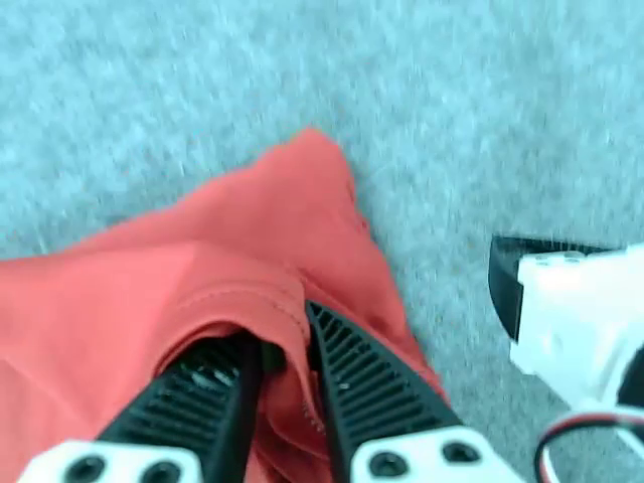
Operator: Which is farther from the spot the photo was taken from, pixel 125,167 or pixel 82,303?
Robot: Pixel 125,167
Operator: What depth would a depth sensor at the camera report for pixel 22,166? Round it. Don't use digits.
Robot: Twenty-two centimetres
Operator: I want to know how far pixel 535,157 is from the camera. Round it. Don't use digits.
Robot: Twenty-six centimetres
Operator: Pixel 535,22 and pixel 76,158: which one is nearer to the camera?
Robot: Pixel 76,158
